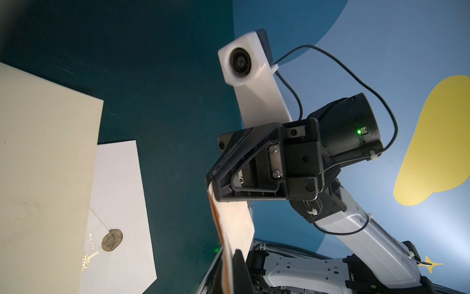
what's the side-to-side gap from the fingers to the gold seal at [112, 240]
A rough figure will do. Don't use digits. Six inches to the left
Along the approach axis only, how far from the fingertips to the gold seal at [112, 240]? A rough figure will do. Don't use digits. Three inches
